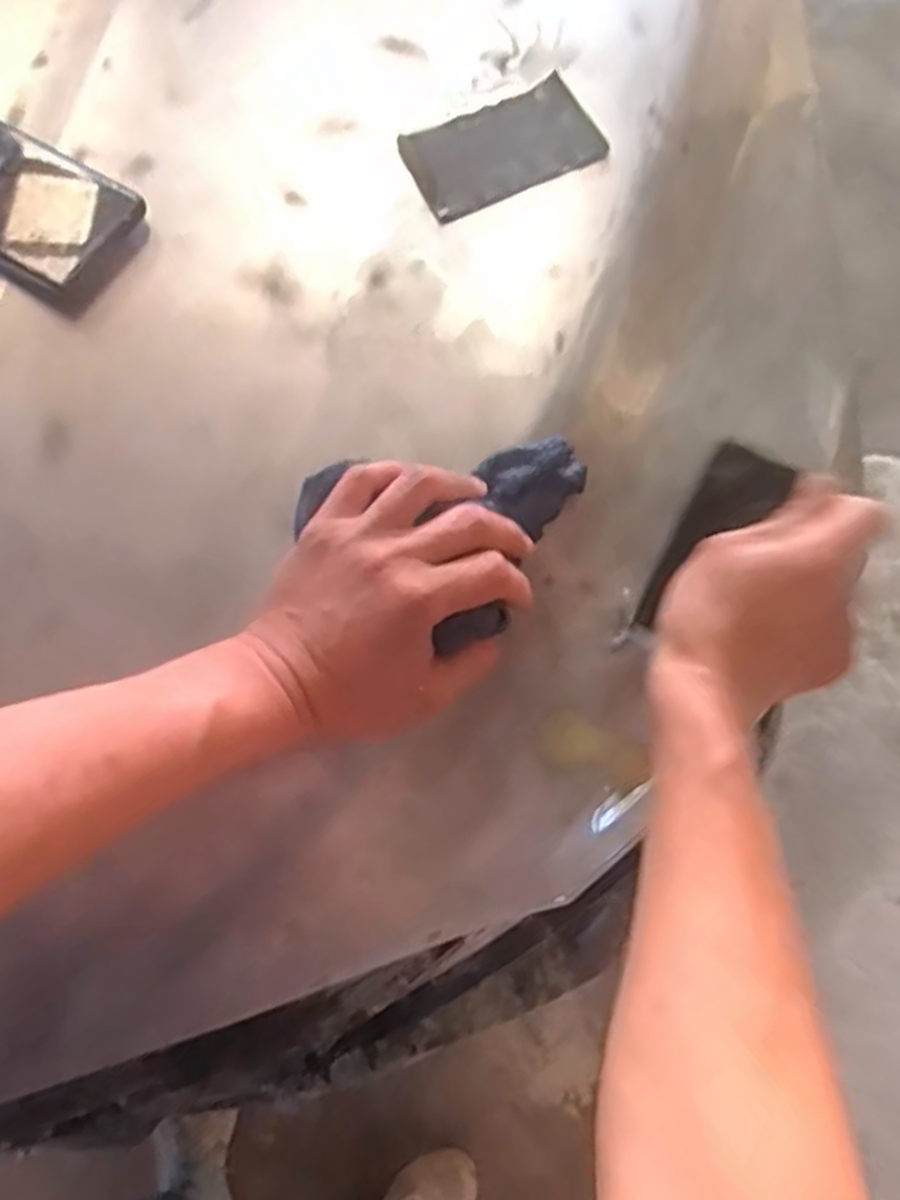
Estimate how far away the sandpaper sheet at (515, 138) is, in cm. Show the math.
Endpoints: (415, 184), (586, 113)
Real size ≈ 11.5 cm
Size in pixels = √((586 − 415)² + (184 − 113)²) = 185 px
Focal length ≈ 820 px
Depth = focal length × real size / size in pixels = 820 × 11.5 / 185 = 51.0 cm
